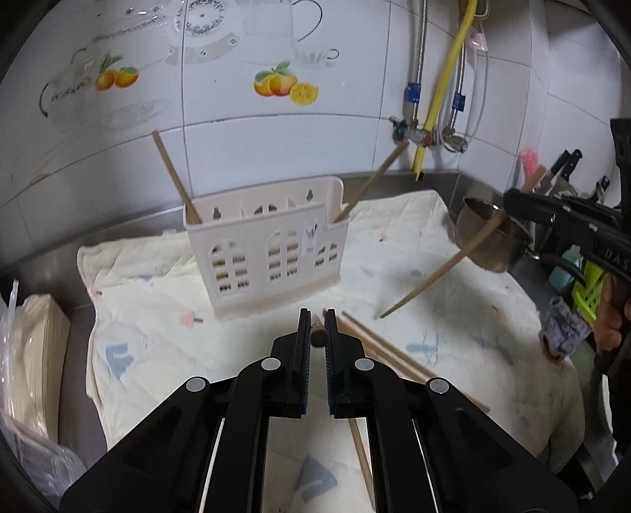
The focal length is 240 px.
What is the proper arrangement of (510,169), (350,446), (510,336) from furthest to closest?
(510,169) → (510,336) → (350,446)

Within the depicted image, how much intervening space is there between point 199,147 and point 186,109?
6.0 centimetres

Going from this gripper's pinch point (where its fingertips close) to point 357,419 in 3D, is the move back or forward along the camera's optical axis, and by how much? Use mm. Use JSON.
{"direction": "forward", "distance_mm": 72}

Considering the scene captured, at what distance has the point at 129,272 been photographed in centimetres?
27.2

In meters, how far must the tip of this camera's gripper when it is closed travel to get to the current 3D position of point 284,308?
0.193

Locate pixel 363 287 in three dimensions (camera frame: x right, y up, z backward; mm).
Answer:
(68, -47, -356)

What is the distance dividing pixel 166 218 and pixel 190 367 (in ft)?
0.650

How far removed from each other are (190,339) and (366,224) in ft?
1.180

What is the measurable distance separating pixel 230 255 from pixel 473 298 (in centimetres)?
37.0

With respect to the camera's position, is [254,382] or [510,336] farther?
[510,336]

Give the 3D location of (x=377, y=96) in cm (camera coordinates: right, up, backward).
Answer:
(10.6, 28.0, -35.4)

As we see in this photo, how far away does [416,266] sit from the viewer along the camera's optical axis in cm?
40.2

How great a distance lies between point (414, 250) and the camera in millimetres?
439

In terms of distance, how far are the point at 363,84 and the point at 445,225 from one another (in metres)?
0.371

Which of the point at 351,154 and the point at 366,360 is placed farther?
the point at 351,154

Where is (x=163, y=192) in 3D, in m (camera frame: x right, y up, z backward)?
(-0.221, 0.090, -0.290)

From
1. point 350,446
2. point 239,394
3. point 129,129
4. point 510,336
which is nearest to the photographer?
point 239,394

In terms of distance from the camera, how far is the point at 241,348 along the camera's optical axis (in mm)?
261

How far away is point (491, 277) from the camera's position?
0.387 m

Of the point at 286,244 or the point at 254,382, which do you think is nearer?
the point at 254,382

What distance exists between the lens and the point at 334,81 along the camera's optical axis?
30.8 cm

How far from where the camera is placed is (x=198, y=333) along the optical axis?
0.266 metres

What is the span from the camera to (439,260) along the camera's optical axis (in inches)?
16.49

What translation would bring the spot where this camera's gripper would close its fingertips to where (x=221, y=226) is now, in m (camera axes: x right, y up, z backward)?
(-0.089, 0.062, -0.082)

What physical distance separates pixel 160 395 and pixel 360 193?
12.54 inches

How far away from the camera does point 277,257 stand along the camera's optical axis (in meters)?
0.268

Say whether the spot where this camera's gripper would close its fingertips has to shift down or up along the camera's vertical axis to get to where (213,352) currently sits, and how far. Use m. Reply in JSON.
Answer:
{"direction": "down", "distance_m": 0.080}
